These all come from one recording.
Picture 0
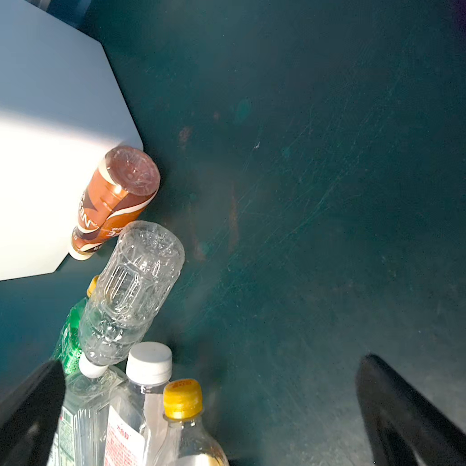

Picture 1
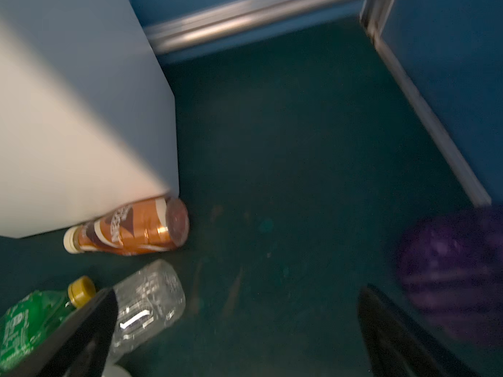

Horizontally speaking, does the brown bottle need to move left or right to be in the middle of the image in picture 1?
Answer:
right
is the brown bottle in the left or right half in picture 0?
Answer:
left
